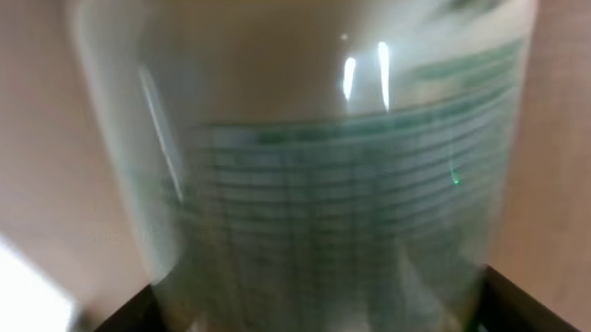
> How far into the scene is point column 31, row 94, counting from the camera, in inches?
7.5 in
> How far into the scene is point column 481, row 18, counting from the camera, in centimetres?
8.1 cm
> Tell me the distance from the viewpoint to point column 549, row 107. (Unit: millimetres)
93 mm
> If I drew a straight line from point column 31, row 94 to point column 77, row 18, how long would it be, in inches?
3.1 in
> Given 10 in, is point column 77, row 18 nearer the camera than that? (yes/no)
yes
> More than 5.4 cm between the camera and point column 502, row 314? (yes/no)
yes
